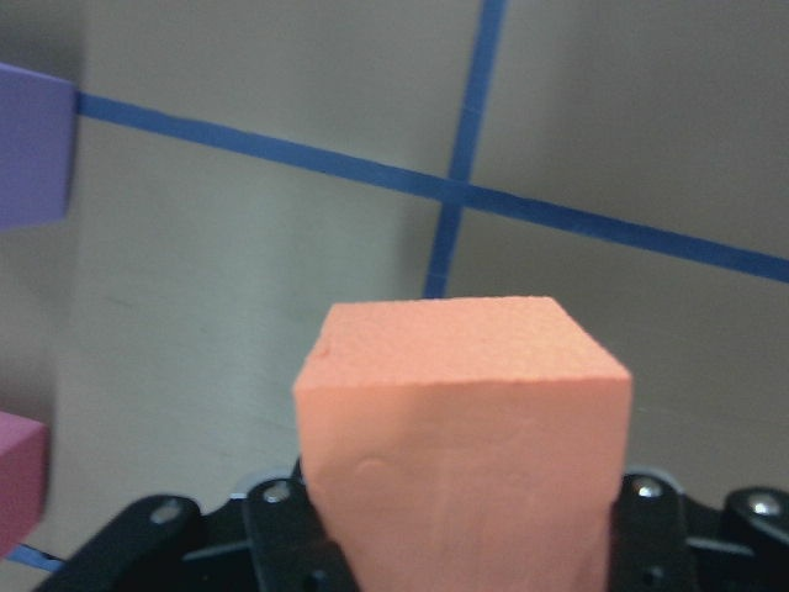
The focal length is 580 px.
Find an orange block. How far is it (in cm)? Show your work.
Location: (464, 419)
Edges: (301, 444), (624, 444)
Span in the image = 624 - 301 = 323 px
Physical span ~ 6.2 cm
Distance = focal length * physical span / span in the image = 580 * 6.2 / 323 = 11.1 cm
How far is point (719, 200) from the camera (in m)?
0.24
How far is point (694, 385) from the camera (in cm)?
25.6
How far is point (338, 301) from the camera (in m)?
0.26
